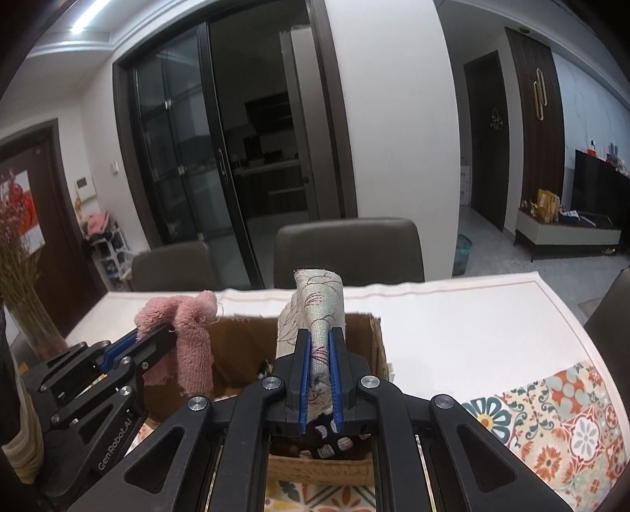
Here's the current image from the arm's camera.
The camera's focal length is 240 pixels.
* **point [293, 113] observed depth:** 125.1 cm
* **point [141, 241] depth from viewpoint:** 154.2 cm
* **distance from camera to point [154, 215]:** 152.4 cm
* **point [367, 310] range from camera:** 46.3 cm
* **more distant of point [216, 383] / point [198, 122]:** point [198, 122]
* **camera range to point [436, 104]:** 89.9 cm
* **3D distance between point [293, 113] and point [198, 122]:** 60.1 cm
